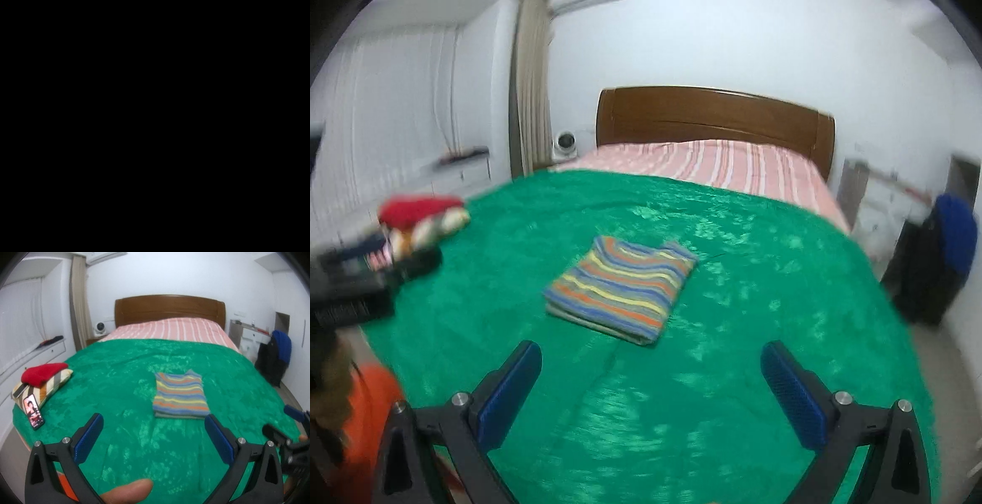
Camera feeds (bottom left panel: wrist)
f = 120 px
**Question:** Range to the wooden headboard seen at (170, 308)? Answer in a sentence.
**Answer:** The depth of the wooden headboard seen at (170, 308) is 1.62 m.

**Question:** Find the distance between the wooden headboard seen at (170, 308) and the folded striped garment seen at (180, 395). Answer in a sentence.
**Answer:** The straight-line distance between the wooden headboard seen at (170, 308) and the folded striped garment seen at (180, 395) is 1.68 m.

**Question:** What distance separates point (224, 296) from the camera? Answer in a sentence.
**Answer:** The estimated depth of point (224, 296) from the camera is 1.39 m.

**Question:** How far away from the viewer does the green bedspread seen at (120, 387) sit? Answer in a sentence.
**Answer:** From where the picture was taken, the green bedspread seen at (120, 387) is about 0.50 m away.

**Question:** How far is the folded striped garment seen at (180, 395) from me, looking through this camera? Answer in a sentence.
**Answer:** The distance from the camera to the folded striped garment seen at (180, 395) is 0.44 m.

